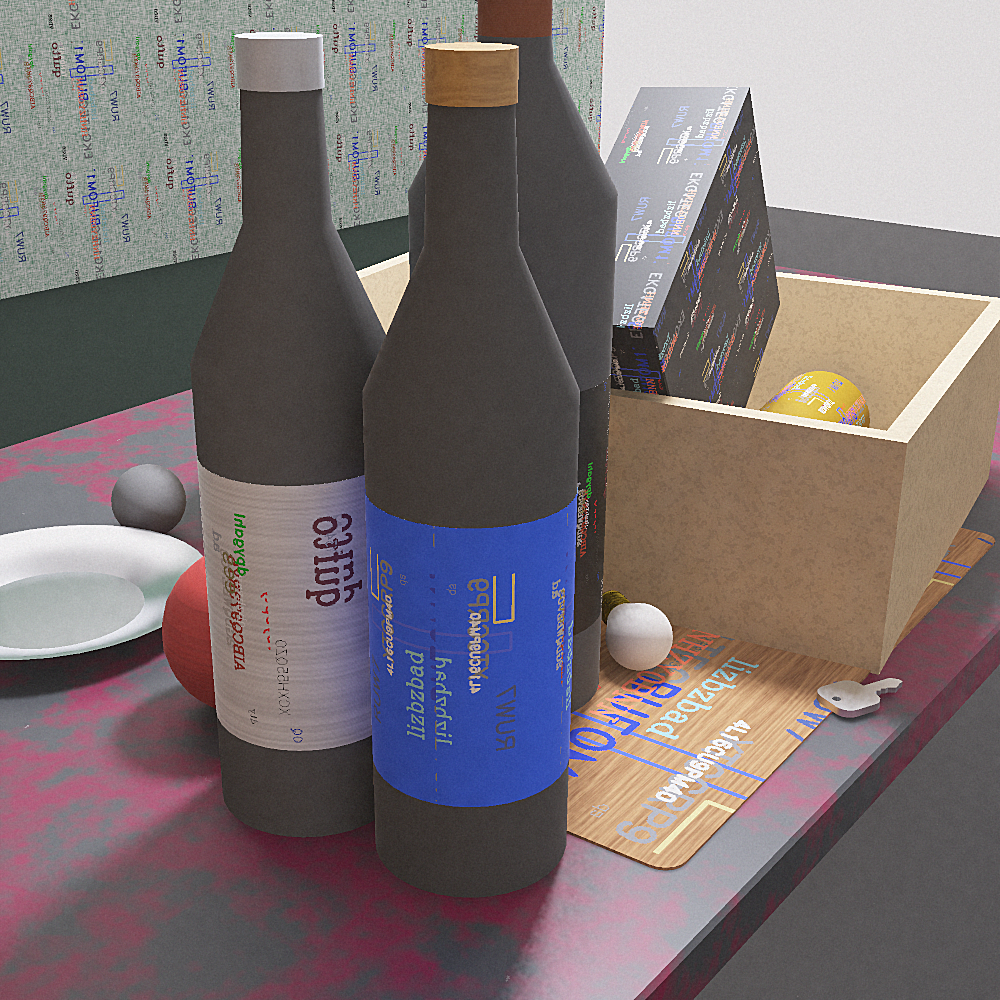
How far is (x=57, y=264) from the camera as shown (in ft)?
13.926

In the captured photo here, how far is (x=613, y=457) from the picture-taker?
728 mm

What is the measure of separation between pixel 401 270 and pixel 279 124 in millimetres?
497

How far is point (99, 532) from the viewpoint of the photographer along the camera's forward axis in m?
0.815

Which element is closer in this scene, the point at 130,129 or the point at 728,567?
the point at 728,567

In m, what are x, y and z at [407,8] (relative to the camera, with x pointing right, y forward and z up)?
(-0.326, 5.067, 1.730)

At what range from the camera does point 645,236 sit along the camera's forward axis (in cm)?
72.6

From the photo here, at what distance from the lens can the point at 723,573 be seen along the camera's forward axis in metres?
0.722

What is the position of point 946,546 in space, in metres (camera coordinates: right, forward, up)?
(0.257, 0.830, -0.027)

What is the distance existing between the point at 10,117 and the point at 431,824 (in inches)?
154.19

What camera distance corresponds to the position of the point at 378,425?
0.484 metres

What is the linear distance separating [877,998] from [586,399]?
1.103 metres

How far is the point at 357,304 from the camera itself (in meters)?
0.517

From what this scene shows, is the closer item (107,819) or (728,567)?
(107,819)

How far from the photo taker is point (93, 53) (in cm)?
416.1

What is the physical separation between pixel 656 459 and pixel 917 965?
40.83 inches

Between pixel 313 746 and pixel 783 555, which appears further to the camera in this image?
pixel 783 555
